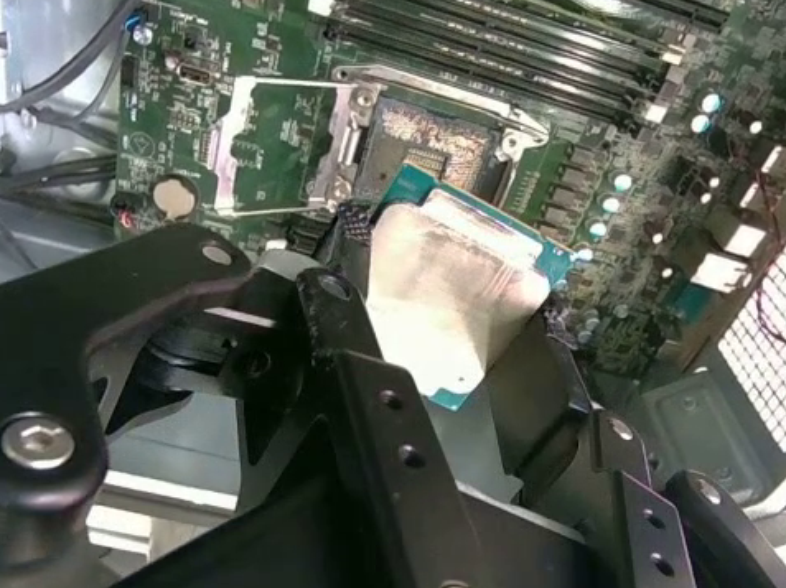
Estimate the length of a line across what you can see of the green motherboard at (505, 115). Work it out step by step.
Physical size ≈ 28.1 cm
Endpoints: (142, 18), (743, 180)
Apparent size = √((743 − 142)² + (180 − 18)²) = 622 px
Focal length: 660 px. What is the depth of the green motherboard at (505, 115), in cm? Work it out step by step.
Depth = focal length × physical size ÷ apparent size = 660 × 28.1 ÷ 622 = 29.8 cm
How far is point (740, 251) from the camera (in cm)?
30.3
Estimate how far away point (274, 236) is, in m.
0.32
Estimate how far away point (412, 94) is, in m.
0.29
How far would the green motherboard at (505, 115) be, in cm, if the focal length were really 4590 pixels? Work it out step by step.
Depth = focal length × physical size ÷ apparent size = 4590 × 28.1 ÷ 622 = 207.4 cm
